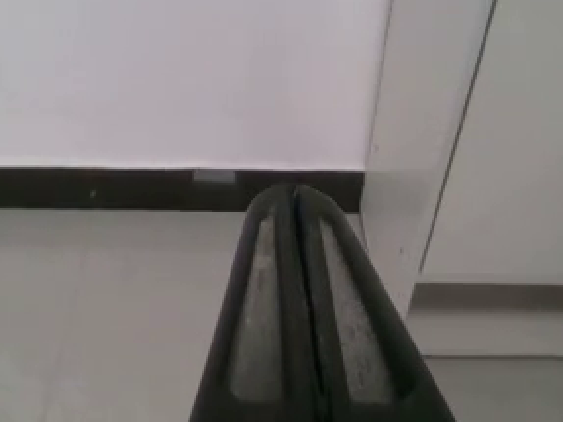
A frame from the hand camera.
Please give distance of the spot at (469, 36) from the spot at (183, 299).
A. 18.6 cm B. 40.1 cm
B
From the camera, how far is the spot at (26, 134)?
A. 70.0 cm B. 142.6 cm
A
Tell me how far into the scene the spot at (183, 299) sits, measured from the camera.
A. 41.4 cm B. 67.8 cm C. 15.5 cm D. 25.3 cm
B
Length of the straight line joining the spot at (79, 405) and the spot at (36, 369)?
A. 2.8 cm B. 6.2 cm C. 28.7 cm D. 13.3 cm
B
